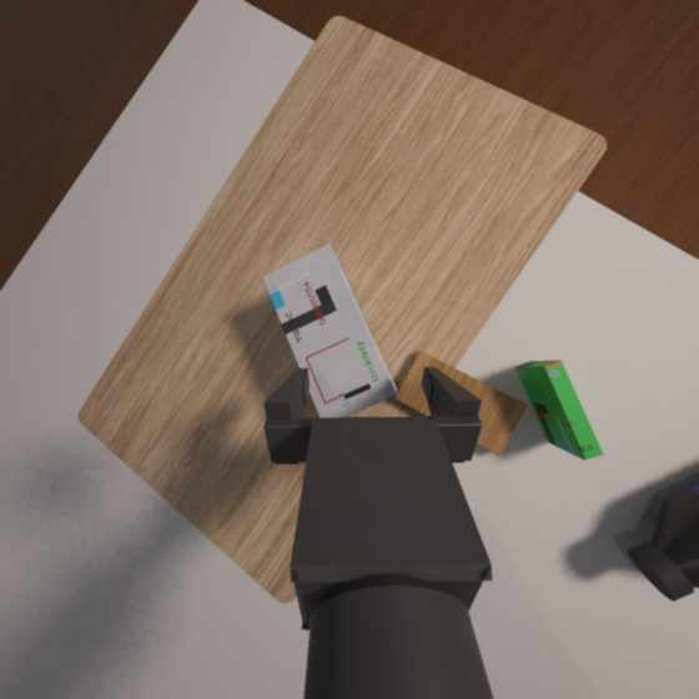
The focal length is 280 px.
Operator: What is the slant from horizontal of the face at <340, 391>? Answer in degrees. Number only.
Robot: 0
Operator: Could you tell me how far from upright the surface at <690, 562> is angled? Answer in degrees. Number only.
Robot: 47
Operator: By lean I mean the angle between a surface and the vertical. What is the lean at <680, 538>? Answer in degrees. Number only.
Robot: 19
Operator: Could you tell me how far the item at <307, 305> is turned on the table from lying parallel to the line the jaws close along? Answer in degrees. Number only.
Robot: 67
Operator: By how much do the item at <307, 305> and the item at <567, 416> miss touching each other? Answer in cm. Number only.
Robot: 10.3
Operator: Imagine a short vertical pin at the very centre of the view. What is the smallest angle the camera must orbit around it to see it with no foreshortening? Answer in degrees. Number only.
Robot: 81
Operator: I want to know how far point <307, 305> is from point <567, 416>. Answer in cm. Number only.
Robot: 19.7
